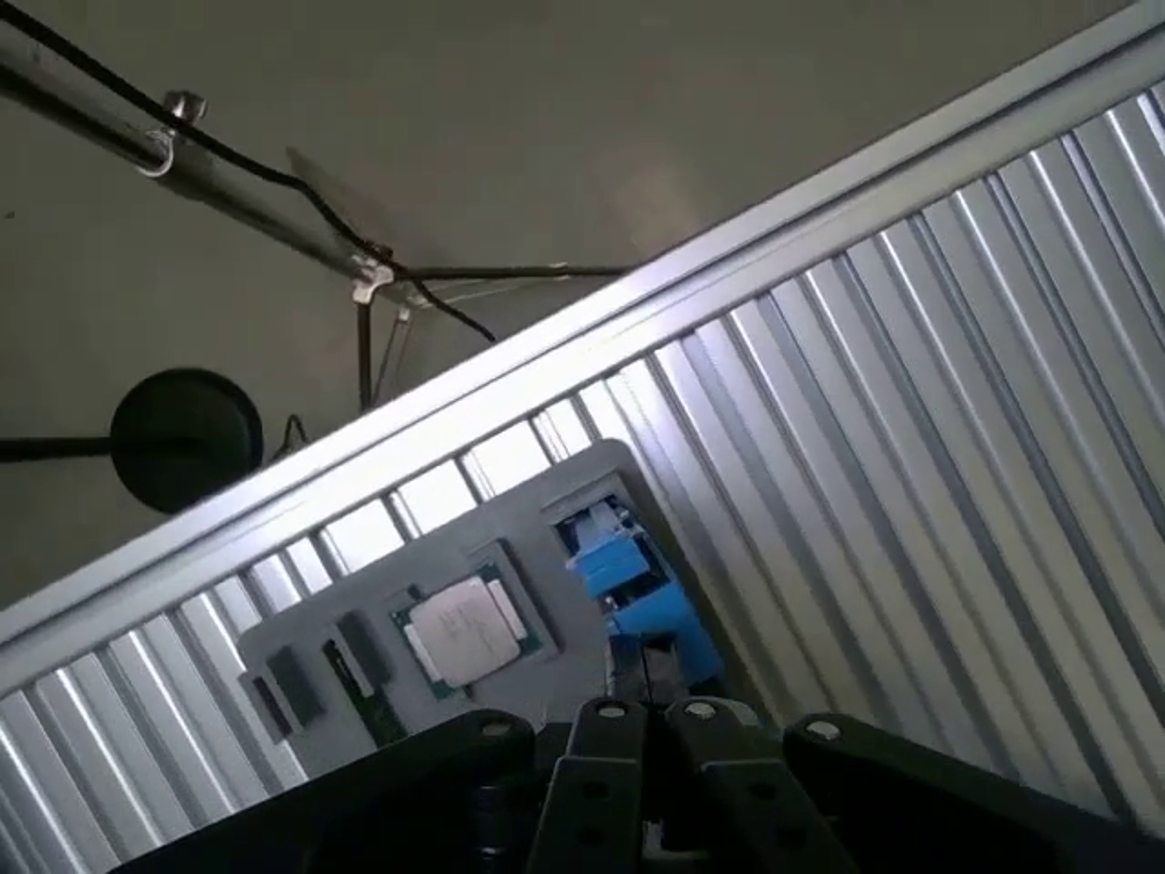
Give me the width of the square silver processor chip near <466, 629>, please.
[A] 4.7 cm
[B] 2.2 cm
[A] 4.7 cm

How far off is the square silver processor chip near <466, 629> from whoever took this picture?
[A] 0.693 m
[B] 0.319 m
[B] 0.319 m

